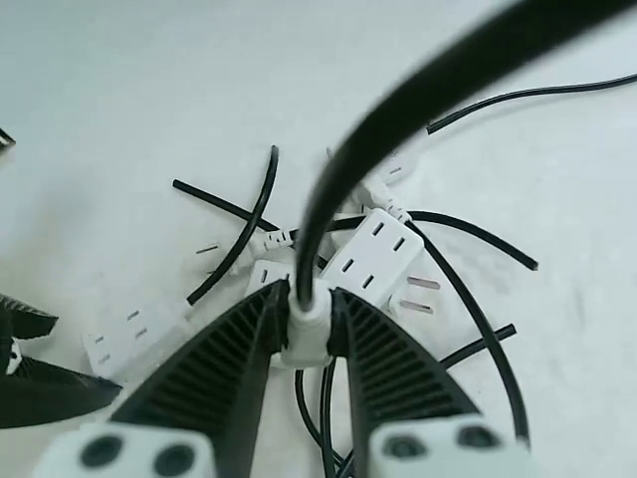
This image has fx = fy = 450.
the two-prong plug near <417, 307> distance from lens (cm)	22
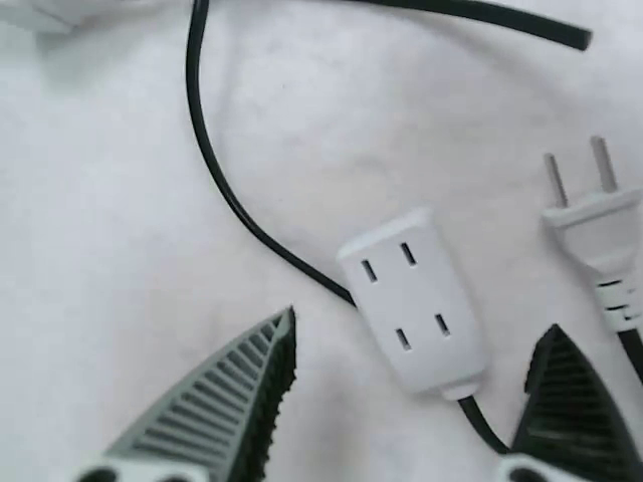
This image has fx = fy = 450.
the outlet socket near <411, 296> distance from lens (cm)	13
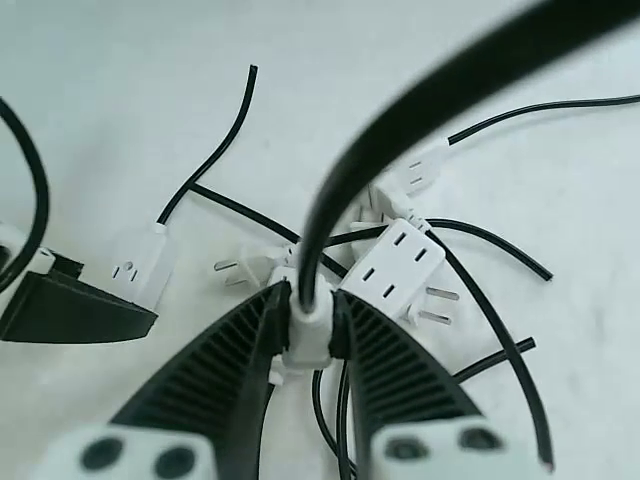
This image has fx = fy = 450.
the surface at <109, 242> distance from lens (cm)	28
